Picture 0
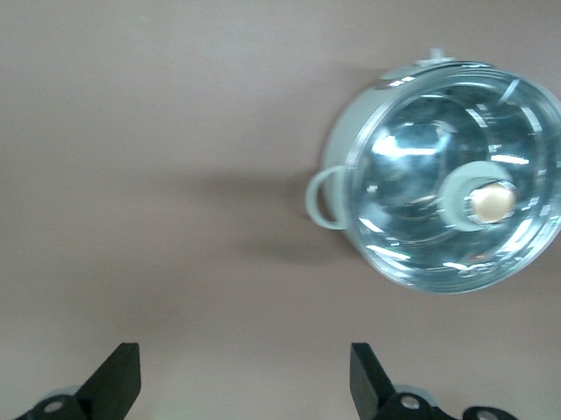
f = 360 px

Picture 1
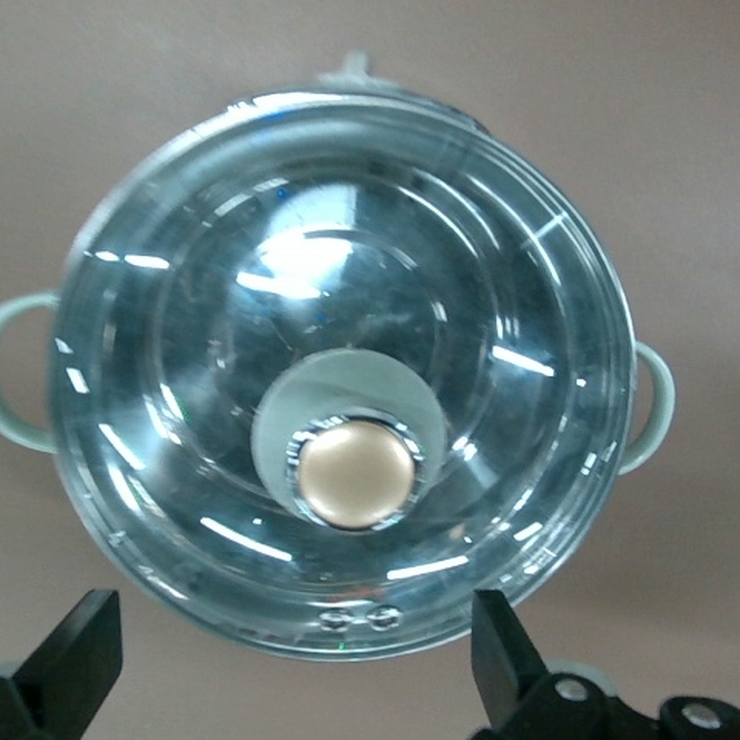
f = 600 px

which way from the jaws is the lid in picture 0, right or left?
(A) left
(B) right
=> B
